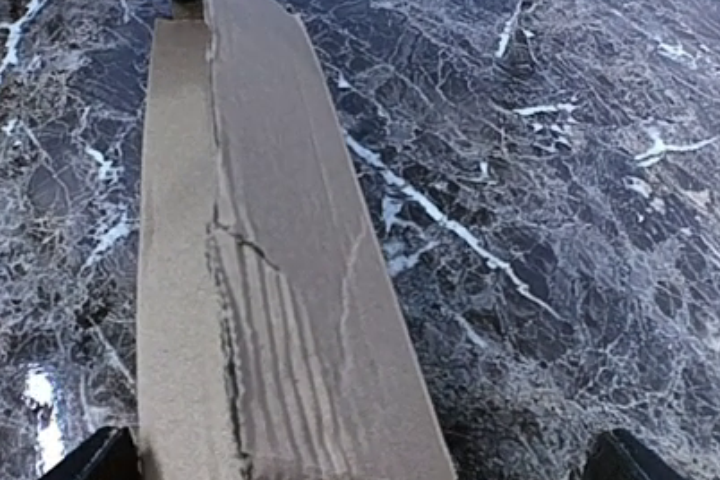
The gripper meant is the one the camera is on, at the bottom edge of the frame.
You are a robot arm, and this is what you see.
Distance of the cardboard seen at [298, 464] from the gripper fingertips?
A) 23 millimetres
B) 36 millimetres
A) 23 millimetres
